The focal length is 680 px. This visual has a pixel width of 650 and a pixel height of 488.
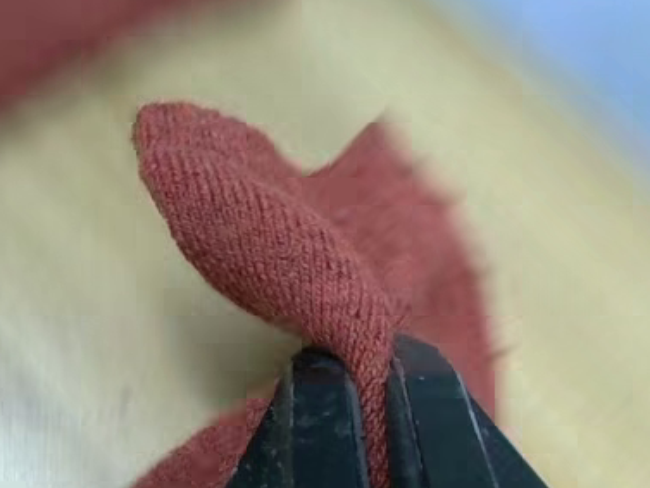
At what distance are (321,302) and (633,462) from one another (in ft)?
0.374

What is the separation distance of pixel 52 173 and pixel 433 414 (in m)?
0.129

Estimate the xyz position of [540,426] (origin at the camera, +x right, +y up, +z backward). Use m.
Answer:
(0.050, -0.043, -0.157)

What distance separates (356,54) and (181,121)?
0.111 m

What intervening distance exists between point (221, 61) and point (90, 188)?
5.8 cm

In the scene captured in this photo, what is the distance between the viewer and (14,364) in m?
0.139

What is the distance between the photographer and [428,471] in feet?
0.214

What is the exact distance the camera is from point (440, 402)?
74 millimetres

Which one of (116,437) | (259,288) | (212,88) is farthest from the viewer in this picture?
(212,88)

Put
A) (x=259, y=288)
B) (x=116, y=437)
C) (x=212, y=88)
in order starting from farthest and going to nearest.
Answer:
(x=212, y=88) → (x=116, y=437) → (x=259, y=288)

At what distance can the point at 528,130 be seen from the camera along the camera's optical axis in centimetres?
21.1

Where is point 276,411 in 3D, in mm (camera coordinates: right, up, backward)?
(-6, -19, -75)

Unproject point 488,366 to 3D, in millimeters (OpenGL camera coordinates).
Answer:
(38, -29, -156)

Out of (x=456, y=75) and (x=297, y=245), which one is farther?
(x=456, y=75)

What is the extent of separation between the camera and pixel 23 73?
175 mm

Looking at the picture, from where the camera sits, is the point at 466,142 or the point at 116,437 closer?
the point at 116,437

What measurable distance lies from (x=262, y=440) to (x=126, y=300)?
0.090 m

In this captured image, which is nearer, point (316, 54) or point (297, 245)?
point (297, 245)

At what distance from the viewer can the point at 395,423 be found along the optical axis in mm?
73

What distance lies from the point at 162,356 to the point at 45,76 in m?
0.086

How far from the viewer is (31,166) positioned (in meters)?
0.167

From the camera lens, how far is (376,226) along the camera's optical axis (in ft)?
0.475

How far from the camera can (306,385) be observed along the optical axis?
0.076m
